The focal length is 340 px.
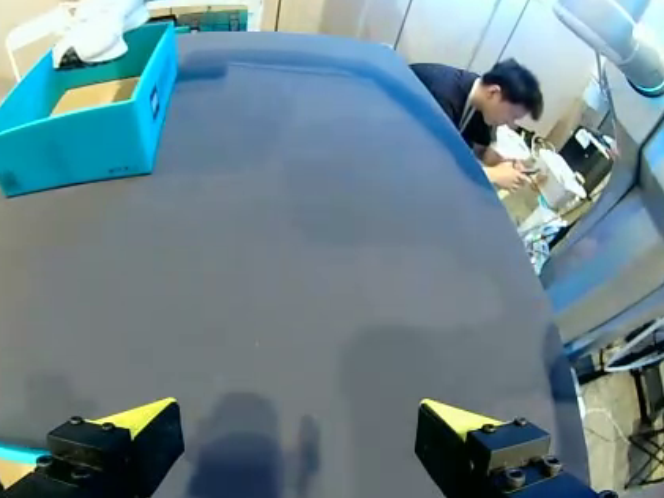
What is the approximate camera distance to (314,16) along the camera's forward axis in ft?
6.056

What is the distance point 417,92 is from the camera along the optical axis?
2.634 feet

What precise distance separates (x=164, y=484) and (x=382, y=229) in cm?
43.7

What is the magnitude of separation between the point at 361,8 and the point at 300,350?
221.5 centimetres

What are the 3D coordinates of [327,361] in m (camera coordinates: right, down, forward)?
(-0.004, 0.128, 0.364)

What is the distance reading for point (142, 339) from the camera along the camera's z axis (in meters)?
0.324

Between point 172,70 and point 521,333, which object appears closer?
point 521,333

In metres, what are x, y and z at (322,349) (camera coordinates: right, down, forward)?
(-0.010, 0.115, 0.371)

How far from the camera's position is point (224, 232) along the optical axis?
0.429 m

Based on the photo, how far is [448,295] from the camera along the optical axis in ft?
1.492

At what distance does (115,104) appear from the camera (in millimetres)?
339

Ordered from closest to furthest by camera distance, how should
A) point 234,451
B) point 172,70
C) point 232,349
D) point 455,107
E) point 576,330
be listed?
point 234,451 < point 232,349 < point 172,70 < point 576,330 < point 455,107

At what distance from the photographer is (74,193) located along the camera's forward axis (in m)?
0.410

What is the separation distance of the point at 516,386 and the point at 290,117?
600 mm

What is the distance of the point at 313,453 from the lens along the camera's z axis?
11.90 inches

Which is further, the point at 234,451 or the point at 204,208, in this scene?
the point at 204,208

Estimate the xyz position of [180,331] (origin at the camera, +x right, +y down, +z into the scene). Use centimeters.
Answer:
(-17.1, 9.2, 34.2)

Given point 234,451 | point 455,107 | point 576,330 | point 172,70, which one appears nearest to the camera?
point 234,451

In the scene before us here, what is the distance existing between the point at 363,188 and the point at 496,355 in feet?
1.075

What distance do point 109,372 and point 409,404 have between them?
349 mm

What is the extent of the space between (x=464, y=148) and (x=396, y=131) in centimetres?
16.9

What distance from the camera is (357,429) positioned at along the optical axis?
1.071ft

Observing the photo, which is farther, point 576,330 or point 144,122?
point 576,330
